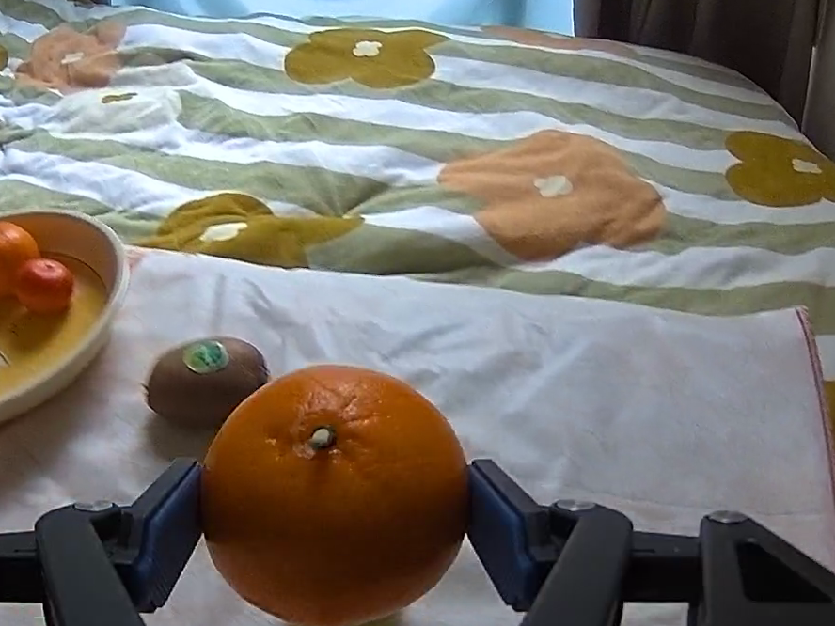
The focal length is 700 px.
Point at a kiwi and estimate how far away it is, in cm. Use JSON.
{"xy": [196, 383], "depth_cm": 34.8}
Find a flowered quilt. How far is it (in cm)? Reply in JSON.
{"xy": [510, 159], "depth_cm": 89.3}
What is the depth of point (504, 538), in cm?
10.6
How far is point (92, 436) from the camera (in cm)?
36.0
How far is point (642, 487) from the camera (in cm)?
31.3
